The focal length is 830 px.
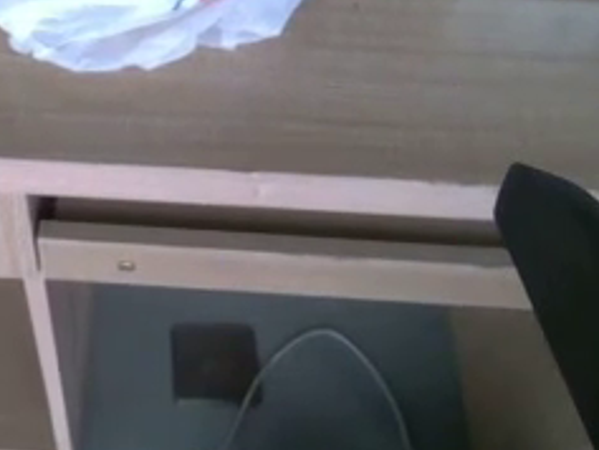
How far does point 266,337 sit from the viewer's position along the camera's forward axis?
3.726 feet

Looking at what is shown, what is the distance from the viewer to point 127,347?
108.9 cm

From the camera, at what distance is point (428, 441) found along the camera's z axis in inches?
43.38

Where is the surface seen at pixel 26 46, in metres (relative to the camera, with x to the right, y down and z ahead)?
(-0.139, -0.092, 0.417)

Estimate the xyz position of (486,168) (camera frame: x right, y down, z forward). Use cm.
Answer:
(8.9, -2.7, 44.5)

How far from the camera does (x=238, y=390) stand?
108.8 centimetres

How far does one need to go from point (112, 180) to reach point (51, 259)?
0.120 m

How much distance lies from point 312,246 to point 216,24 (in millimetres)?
156

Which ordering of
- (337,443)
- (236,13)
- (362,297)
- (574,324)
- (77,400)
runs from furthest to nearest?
(337,443)
(77,400)
(362,297)
(236,13)
(574,324)

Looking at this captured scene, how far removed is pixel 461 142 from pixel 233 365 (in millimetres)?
710

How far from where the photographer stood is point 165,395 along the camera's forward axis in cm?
106.5

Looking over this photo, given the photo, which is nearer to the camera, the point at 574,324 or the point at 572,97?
the point at 574,324

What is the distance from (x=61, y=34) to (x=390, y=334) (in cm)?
84.1

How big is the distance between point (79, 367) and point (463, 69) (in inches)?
22.83

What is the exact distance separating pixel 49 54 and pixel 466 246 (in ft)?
0.932

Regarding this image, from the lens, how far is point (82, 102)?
1.382 ft

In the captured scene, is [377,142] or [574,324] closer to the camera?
[574,324]

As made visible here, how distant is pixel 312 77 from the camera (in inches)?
18.14

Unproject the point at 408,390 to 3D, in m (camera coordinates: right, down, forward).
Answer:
(0.134, 0.215, 1.135)

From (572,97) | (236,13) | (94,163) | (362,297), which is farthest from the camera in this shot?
(362,297)

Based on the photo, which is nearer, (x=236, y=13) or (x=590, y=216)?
(x=590, y=216)

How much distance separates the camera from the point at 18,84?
420 millimetres

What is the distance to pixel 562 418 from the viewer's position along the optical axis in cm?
91.8
